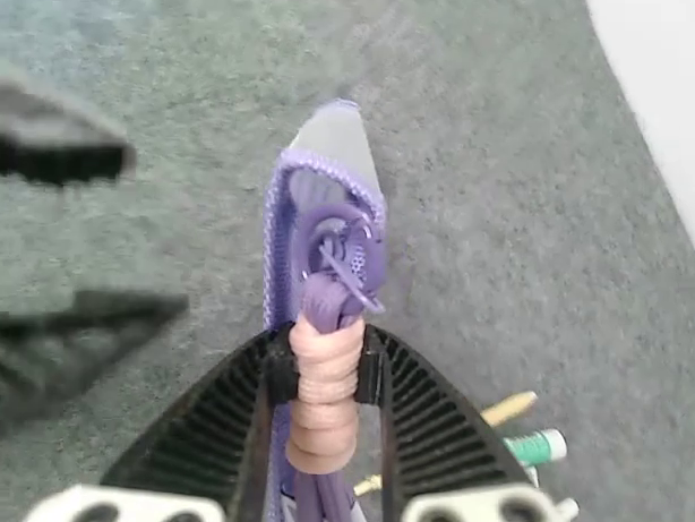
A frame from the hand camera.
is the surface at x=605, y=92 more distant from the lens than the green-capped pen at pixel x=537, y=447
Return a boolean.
true
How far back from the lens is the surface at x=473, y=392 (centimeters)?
About 34.6 centimeters from the camera.
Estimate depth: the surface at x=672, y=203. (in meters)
Roughly 0.418 meters.
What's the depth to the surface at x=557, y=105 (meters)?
Depth: 0.407 meters.
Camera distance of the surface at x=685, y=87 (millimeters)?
Roughly 378 millimeters from the viewpoint.
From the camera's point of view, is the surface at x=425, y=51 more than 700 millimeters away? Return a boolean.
false
